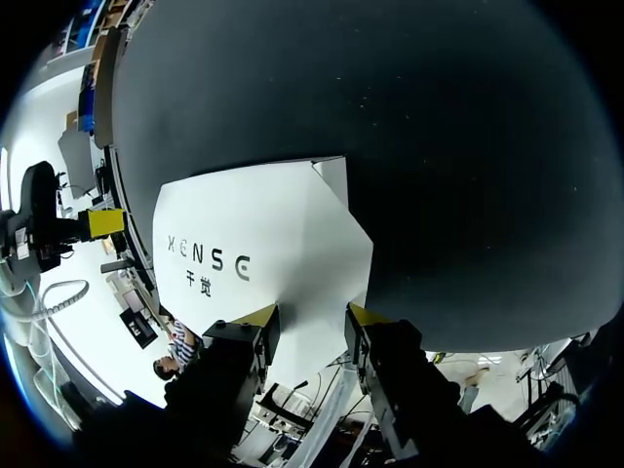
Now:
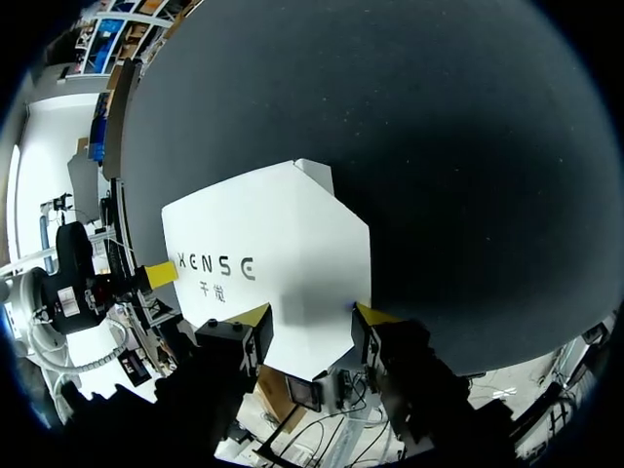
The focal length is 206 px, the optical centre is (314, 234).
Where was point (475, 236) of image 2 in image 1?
[479, 242]
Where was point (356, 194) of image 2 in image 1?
[369, 188]
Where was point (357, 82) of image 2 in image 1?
[376, 64]
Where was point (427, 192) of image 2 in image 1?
[441, 195]
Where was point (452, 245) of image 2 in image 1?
[457, 247]
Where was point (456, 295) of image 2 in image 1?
[453, 290]
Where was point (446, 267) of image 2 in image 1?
[447, 265]
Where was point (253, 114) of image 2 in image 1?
[253, 89]
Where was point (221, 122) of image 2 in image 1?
[218, 96]
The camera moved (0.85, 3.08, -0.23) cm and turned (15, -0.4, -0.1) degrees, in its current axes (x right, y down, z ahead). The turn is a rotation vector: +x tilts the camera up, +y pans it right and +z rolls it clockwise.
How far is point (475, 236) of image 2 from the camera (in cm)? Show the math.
Match in image 1: (479, 242)
Lens distortion: too large to triangulate
Estimated depth ≈ 10.0 cm
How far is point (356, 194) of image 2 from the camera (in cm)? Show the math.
Match in image 1: (369, 188)
Lens distortion: small
Corrected for the turn = (369, 188) rotated by (-15, 0.4, 0.1) degrees = (369, 243)
Parallax in y = 243 - 194 = 49 px
Pixels from centre = 243 - 234 = 9 px
Depth = (focal length * move down - pixels from centre * move ahead) / parallax = (206 * 3.08 - 9 * (-0.23)) / 49 = (634.48 - (-2.07)) / 49 = 636.55 / 49 = 13.0 cm
